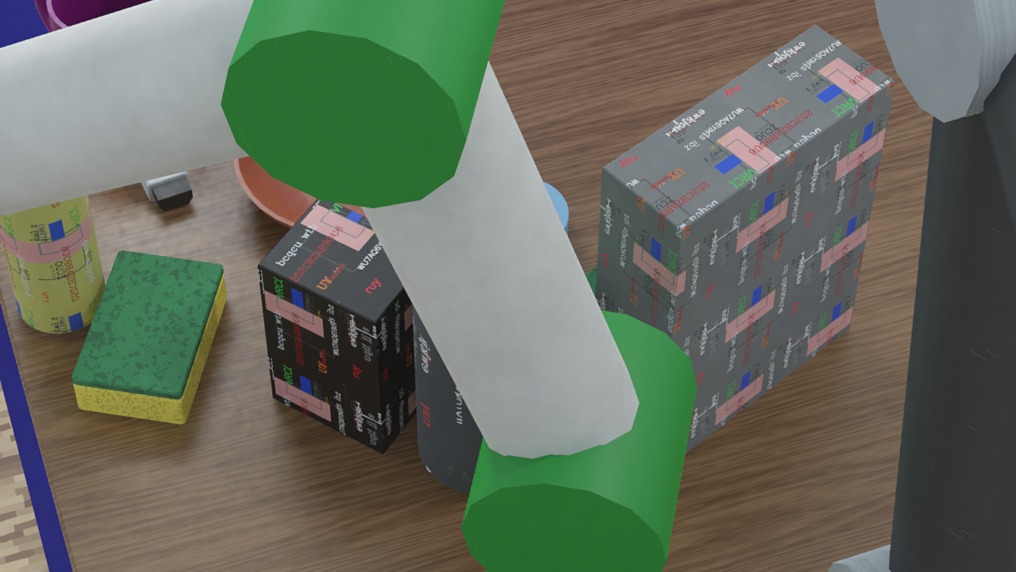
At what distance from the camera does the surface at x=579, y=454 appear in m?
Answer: 1.07
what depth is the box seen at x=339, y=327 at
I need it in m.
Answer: 1.30
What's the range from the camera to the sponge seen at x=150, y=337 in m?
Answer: 1.38
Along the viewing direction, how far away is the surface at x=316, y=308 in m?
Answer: 1.30
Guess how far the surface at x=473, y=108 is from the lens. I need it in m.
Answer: 0.91
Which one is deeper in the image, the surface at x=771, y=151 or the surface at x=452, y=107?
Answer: surface at x=771, y=151
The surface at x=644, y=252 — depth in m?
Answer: 1.24
